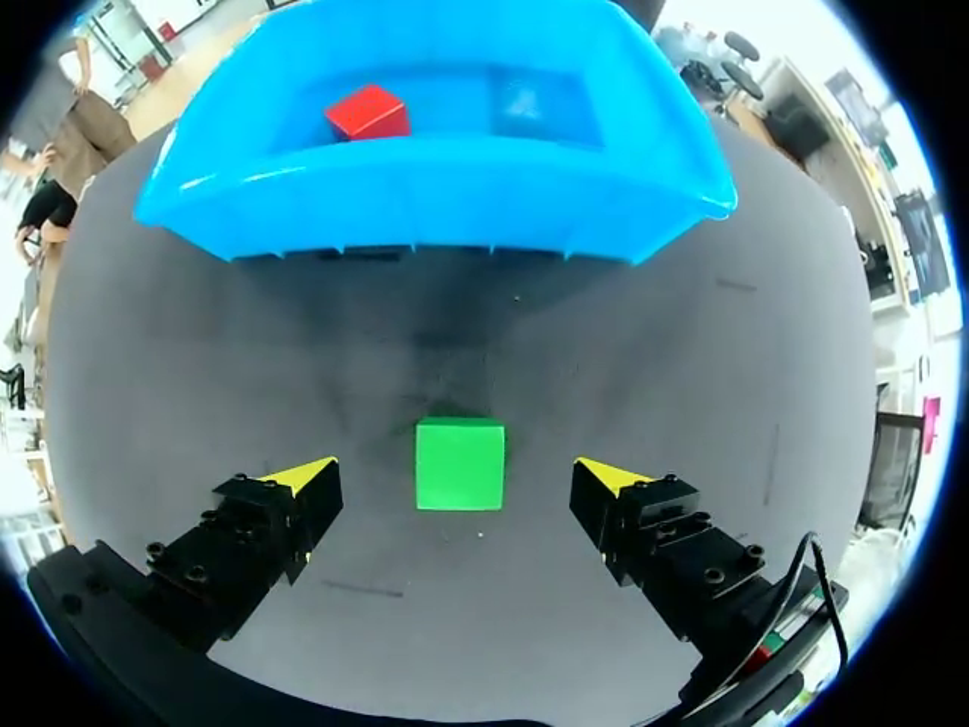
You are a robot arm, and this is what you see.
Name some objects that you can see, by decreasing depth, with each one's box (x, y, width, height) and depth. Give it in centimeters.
1. red cube: [326, 85, 84, 56]; 11.1 cm
2. green cube: [416, 417, 88, 93]; 10.1 cm

